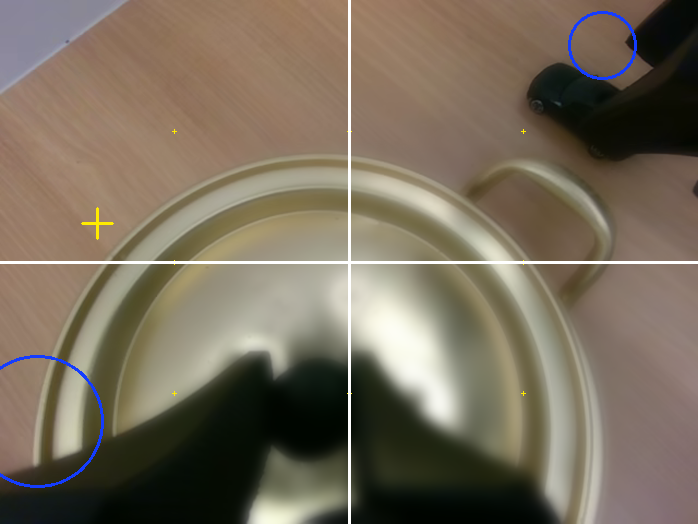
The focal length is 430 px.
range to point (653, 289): 218 millimetres
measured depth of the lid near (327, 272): 152 millimetres
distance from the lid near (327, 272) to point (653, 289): 177 millimetres
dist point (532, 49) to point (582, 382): 210 millimetres
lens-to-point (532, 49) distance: 258 millimetres
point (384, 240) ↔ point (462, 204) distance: 31 millimetres
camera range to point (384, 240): 158 millimetres
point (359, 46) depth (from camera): 264 millimetres
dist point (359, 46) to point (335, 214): 158 millimetres
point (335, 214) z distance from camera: 158 millimetres
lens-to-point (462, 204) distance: 154 millimetres
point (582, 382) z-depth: 139 millimetres
